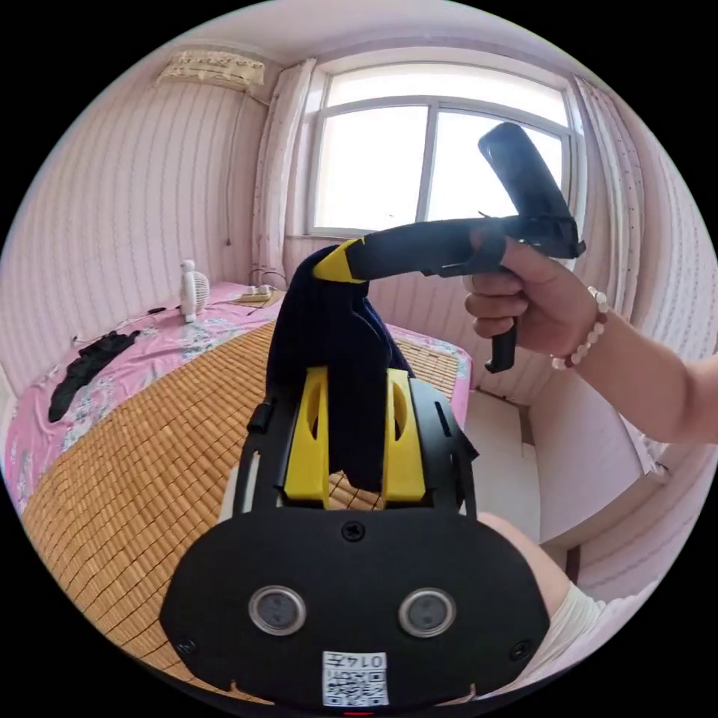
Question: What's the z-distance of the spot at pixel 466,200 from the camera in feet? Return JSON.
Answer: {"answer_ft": 4.0}

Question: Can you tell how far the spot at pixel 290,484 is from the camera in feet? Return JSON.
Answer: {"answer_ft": 0.2}

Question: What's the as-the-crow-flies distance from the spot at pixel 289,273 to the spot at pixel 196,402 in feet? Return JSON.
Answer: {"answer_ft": 5.9}

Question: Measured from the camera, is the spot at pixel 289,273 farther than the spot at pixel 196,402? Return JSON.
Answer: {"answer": true}

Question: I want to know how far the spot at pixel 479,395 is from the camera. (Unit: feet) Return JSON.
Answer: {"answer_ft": 6.0}

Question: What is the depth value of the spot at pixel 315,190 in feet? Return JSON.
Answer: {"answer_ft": 5.5}

